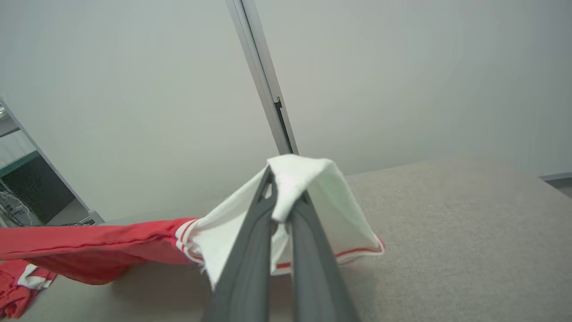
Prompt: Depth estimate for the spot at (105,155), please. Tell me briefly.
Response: 83.6 cm from the camera.

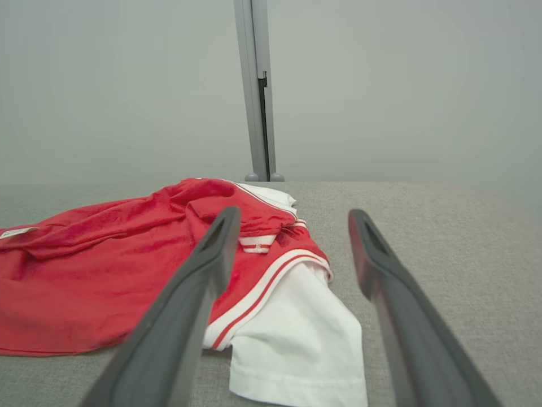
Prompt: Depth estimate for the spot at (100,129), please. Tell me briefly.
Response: 76.8 cm from the camera.

